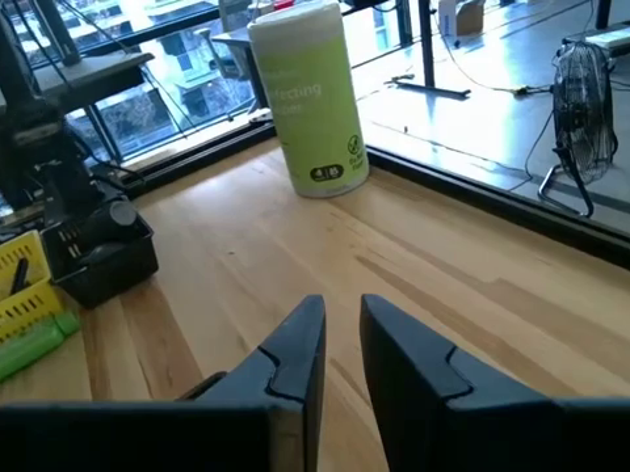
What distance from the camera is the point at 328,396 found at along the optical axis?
1.001ft

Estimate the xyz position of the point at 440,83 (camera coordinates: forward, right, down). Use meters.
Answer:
(3.362, 0.988, -1.209)

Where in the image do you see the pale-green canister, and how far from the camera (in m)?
(307, 97), 0.472 m

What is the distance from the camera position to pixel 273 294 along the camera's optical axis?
41.3 centimetres

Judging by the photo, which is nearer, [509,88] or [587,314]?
[587,314]

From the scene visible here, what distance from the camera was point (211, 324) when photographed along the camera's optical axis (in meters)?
0.397

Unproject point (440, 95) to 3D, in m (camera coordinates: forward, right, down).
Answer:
(3.188, 0.937, -1.057)

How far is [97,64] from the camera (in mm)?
1114

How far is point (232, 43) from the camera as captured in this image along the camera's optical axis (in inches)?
97.58

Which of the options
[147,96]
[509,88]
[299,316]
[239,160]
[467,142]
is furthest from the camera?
[147,96]

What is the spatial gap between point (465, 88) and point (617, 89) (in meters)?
0.932

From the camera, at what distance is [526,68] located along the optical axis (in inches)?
125.91

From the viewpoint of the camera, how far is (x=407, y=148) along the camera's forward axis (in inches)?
100.68

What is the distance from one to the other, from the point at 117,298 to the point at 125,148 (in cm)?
319.2

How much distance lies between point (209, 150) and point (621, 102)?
2.720 meters

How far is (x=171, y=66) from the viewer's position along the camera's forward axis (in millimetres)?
3297

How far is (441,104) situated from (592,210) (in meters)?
1.612

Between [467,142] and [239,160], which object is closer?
[239,160]
